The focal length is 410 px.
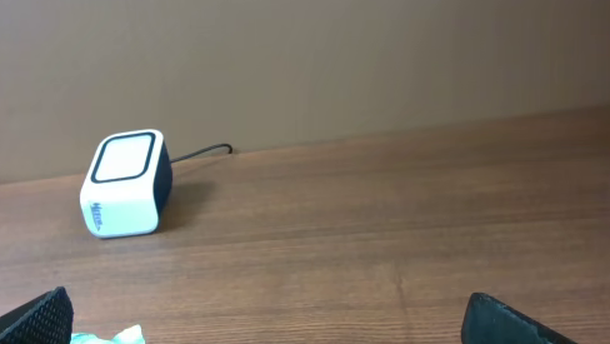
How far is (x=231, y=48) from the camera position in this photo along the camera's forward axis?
562 mm

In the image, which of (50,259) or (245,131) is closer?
(50,259)

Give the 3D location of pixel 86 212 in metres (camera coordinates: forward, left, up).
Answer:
(0.445, 0.251, -0.046)

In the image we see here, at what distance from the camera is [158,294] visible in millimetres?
369

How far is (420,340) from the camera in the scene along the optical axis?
0.987 feet

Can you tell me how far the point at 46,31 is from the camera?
21.29 inches

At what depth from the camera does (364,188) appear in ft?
1.628

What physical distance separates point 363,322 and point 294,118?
360 millimetres

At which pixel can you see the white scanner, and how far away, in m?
(128, 184), 0.443 m

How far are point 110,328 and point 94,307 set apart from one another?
38mm

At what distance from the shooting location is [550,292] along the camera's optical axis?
32.8 centimetres

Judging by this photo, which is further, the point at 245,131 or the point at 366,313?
the point at 245,131

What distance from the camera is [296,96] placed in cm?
59.8

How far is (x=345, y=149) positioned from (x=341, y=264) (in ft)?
0.816

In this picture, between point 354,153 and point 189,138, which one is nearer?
point 354,153

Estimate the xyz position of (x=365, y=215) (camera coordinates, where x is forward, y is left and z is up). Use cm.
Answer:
(44.6, -6.4, -4.7)

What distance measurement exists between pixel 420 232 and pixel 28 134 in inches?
23.88

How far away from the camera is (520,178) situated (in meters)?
0.477
